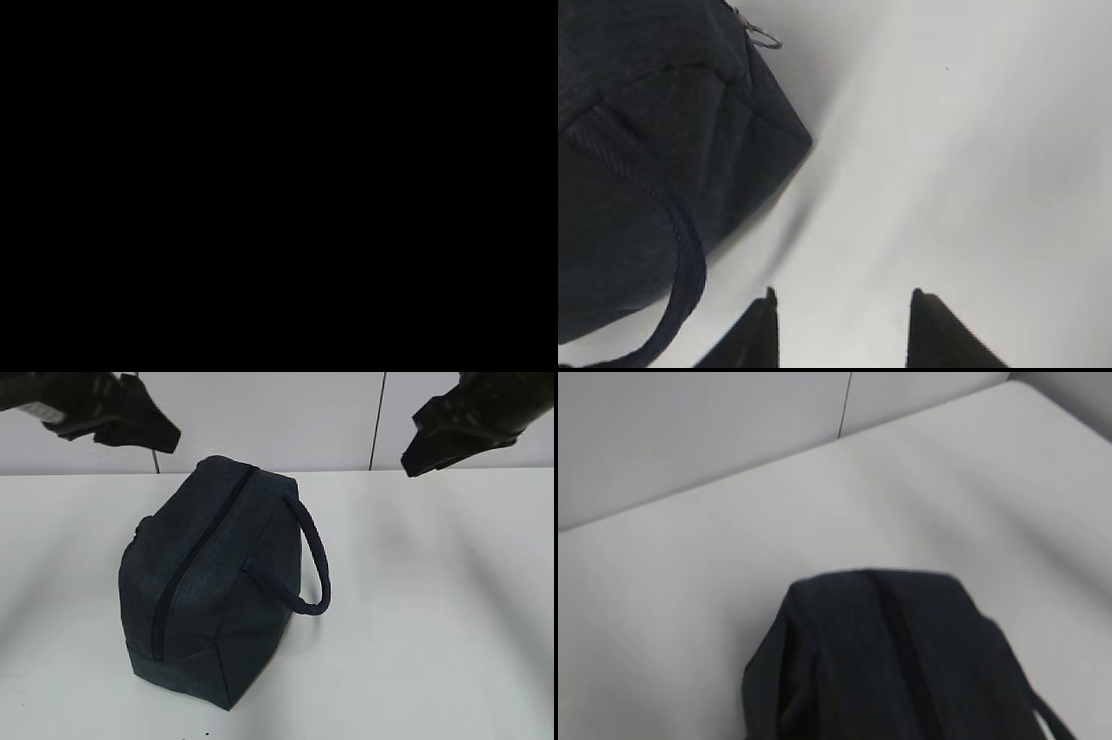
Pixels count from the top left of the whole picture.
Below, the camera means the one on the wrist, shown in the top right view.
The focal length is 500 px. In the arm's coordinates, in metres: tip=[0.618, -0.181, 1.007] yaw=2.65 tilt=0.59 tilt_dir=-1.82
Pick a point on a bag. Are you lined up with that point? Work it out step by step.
Bag: at (620, 152)
Where the gripper would land: (888, 311)
Gap right in the image ≈ -0.105 m
Gap up in the image ≈ 0.070 m
Image right, in the arm's axes = (cos(yaw), sin(yaw)) = (cos(2.65), sin(2.65)) = (-0.882, 0.472)
Image up, in the arm's axes = (-sin(yaw), cos(yaw)) = (-0.472, -0.882)
Move = gap right · image right + gap up · image up = -0.105 · (-0.882, 0.472) + 0.070 · (-0.472, -0.882) = (0.060, -0.111) m
New position = tip + move = (0.618, -0.181) + (0.060, -0.111) = (0.678, -0.292) m
Distance to move = √(0.060² + (-0.111)²) = 0.126 m
Lined up (within 0.02 m)? 0.126 ≥ 0.02, so no
